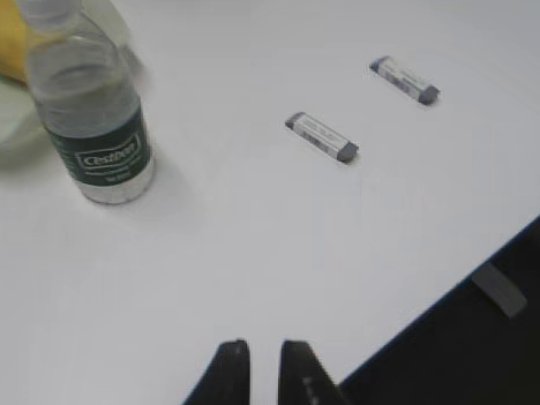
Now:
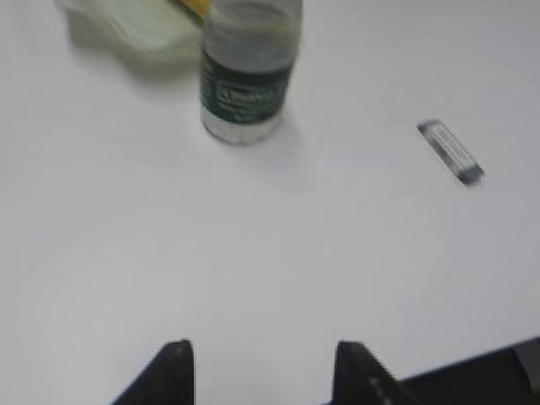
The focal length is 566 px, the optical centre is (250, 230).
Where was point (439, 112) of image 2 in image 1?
[299, 106]
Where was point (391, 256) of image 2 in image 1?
[301, 256]
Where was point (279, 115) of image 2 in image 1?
[153, 161]
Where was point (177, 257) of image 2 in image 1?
[96, 335]
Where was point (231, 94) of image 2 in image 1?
[93, 160]
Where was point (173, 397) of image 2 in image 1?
on the gripper
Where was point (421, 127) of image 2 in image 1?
[289, 124]
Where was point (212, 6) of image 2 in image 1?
[32, 87]
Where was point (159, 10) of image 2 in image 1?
[2, 97]
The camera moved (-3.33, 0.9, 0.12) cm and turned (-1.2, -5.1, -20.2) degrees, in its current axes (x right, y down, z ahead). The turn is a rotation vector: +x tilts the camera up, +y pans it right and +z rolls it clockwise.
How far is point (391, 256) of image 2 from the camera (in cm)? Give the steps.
Same point in image 1: (301, 256)
Lens distortion: small
Without the rotation = (301, 256) rotated by (1.2, 5.1, 20.2) degrees = (341, 270)
Disparity in x = 341 − 391 = -50 px
Pixels from centre = 341 − 250 = 91 px
Depth = (focal length × move right − pixels from centre × move ahead) ÷ disparity = (566 × (-3.33) − 91 × 0.12) ÷ (-50) = (-1884.78 − 10.92) ÷ (-50) = -1895.7 ÷ (-50) = 37.9 cm
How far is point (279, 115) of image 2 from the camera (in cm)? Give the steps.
Same point in image 1: (153, 161)
Lens distortion: small
Without the rotation = (153, 161) rotated by (1.2, 5.1, 20.2) degrees = (235, 129)
Disparity in x = 235 − 279 = -44 px
Pixels from centre = 235 − 250 = -15 px
Depth = (focal length × move right − pixels from centre × move ahead) ÷ disparity = (566 × (-3.33) − (-15) × 0.12) ÷ (-44) = (-1884.78 − (-1.8)) ÷ (-44) = -1882.98 ÷ (-44) = 42.8 cm
